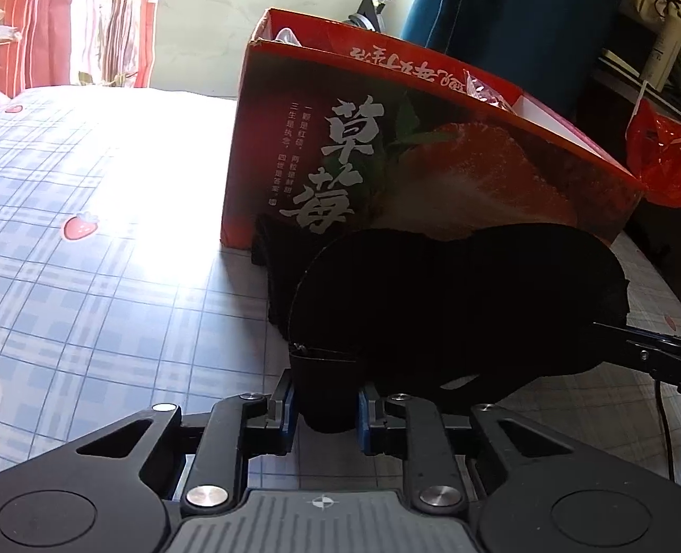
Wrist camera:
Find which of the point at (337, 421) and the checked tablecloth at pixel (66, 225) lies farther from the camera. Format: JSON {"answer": "checked tablecloth at pixel (66, 225)"}
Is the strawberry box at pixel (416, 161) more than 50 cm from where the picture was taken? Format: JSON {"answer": false}
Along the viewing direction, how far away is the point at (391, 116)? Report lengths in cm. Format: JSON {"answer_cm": 19.3}
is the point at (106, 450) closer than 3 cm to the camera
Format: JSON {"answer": false}
